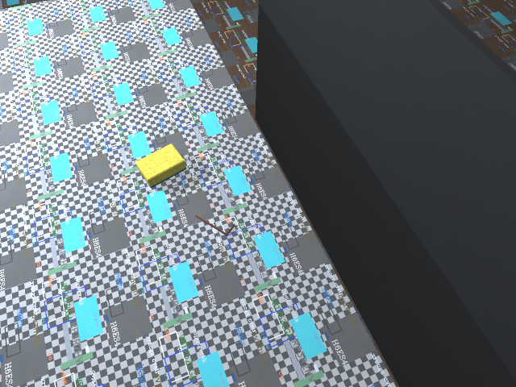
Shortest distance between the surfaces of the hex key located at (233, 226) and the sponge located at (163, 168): 119 mm
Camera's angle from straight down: 31°
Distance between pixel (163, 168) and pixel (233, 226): 207 mm
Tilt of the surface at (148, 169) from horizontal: 0°
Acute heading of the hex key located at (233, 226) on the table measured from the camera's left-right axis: 33°
